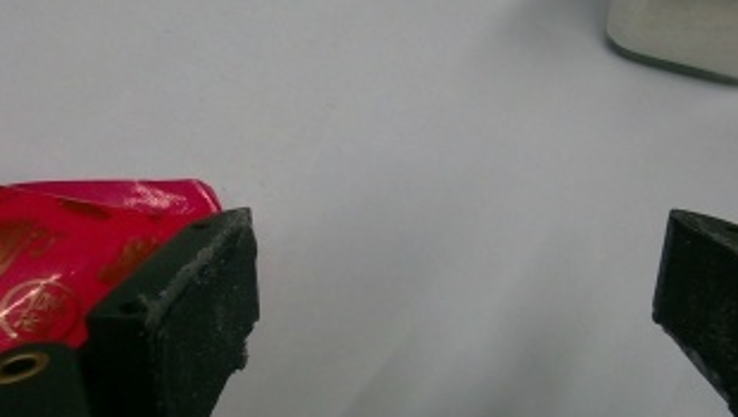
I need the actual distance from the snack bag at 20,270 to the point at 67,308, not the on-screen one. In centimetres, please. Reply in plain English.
Around 1.1cm, point to point.
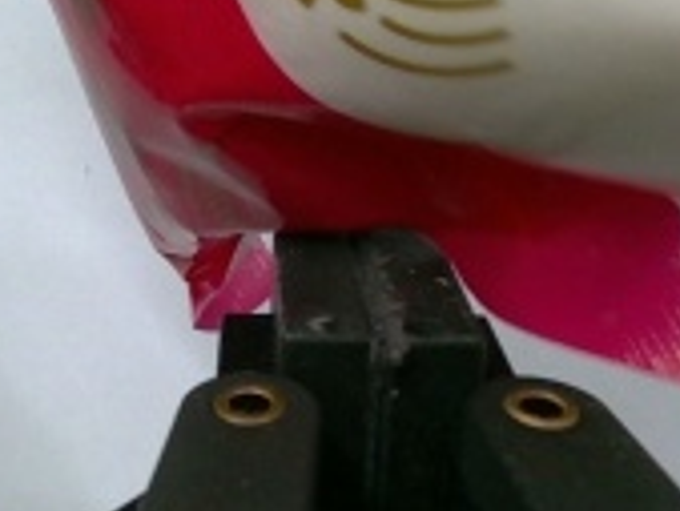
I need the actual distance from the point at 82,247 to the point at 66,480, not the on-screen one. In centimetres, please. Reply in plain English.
Around 7.5cm, point to point.
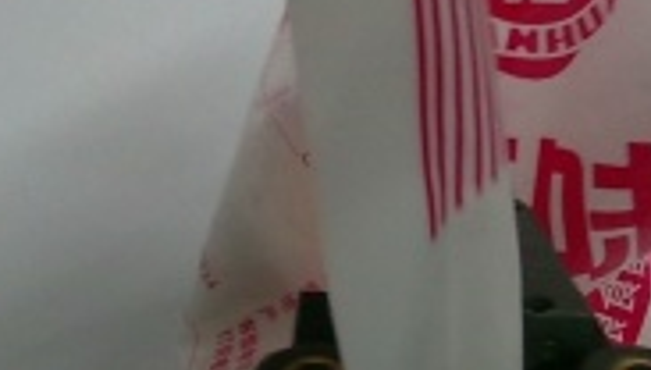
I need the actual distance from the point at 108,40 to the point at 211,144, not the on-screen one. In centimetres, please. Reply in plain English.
Around 5.0cm, point to point.
